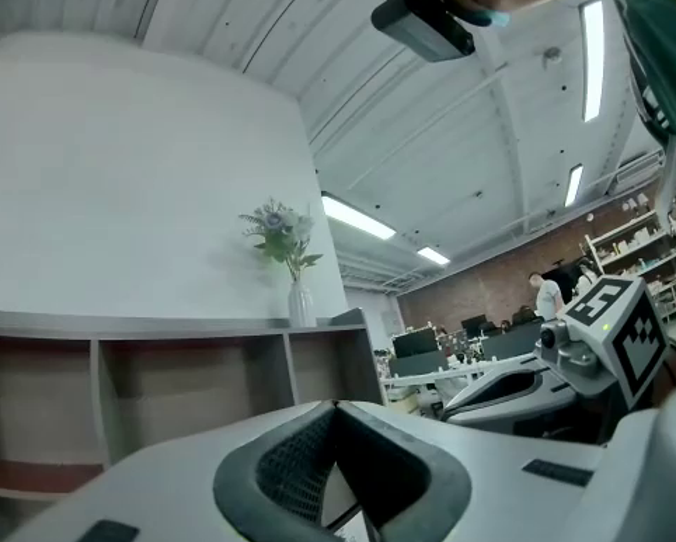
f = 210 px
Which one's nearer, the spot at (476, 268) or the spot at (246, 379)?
The spot at (246, 379).
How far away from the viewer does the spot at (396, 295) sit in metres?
5.97 m.
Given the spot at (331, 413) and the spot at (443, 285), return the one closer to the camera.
The spot at (331, 413).
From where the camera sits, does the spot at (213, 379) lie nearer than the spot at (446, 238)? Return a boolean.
True
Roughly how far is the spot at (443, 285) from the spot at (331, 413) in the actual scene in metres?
6.06 m.
